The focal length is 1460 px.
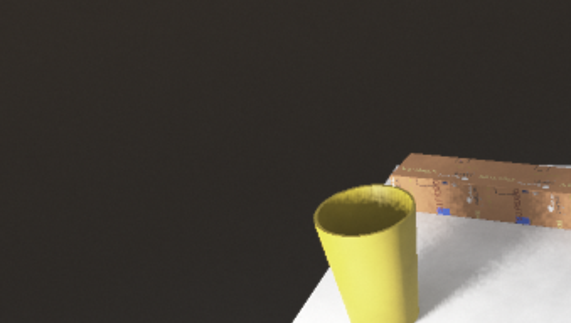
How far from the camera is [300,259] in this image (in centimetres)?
220.9

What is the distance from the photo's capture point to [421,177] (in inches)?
54.07

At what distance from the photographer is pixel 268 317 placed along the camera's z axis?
208.5cm

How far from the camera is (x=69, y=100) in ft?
9.628

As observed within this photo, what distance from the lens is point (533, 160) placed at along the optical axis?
7.686ft

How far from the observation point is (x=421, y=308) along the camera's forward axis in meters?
1.247
